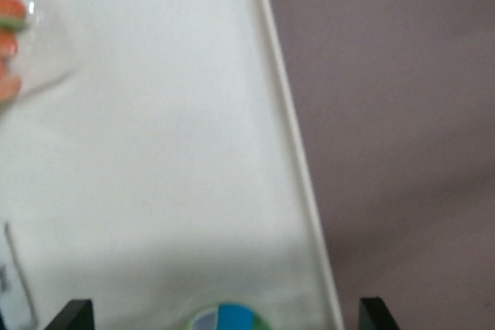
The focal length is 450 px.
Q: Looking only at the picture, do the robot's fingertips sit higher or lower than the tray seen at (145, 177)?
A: Lower.
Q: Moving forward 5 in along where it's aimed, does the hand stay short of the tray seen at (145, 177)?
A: No.
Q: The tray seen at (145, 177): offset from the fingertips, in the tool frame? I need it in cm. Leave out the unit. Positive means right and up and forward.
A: -4.9, 2.8, 7.9
